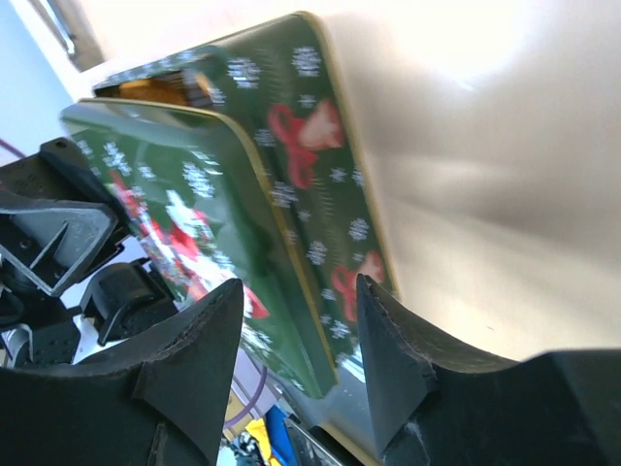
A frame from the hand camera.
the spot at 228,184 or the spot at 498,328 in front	The spot at 228,184.
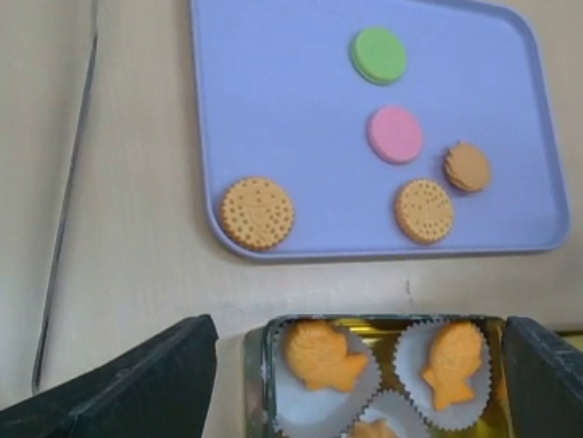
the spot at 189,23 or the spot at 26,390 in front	The spot at 26,390.
